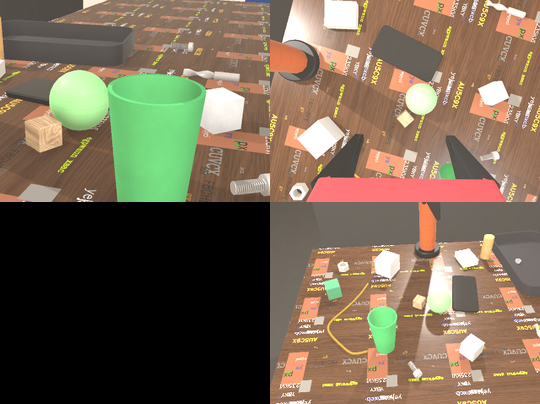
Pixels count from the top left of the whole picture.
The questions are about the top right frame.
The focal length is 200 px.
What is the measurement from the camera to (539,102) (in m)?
0.452

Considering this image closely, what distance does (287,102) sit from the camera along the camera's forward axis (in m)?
0.444

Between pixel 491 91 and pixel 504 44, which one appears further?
pixel 504 44

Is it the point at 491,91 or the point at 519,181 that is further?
the point at 519,181

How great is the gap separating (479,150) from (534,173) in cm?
14.5

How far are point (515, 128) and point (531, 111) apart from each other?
54 mm

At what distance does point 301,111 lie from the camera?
445 mm

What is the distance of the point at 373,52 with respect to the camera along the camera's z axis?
431 mm

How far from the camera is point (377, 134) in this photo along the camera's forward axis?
17.77 inches

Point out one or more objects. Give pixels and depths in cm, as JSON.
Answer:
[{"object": "cube", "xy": [320, 136], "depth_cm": 39.2}, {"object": "nut", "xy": [296, 194], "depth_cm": 45.0}, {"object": "box", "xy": [341, 15], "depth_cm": 41.1}, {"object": "bolt", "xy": [490, 156], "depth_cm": 44.5}, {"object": "phone", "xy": [406, 53], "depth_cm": 43.2}, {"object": "block", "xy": [405, 118], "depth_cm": 42.3}]

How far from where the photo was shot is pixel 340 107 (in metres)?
0.446

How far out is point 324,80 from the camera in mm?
442

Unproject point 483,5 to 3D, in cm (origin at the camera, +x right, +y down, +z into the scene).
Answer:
(17.4, -21.5, 43.6)

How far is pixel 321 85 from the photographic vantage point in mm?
442

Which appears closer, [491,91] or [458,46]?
[491,91]

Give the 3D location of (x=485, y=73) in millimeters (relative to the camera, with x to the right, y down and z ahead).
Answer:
(184, -64, 446)

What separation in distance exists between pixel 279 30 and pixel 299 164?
0.492 meters

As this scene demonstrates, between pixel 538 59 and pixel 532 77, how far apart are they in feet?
0.141
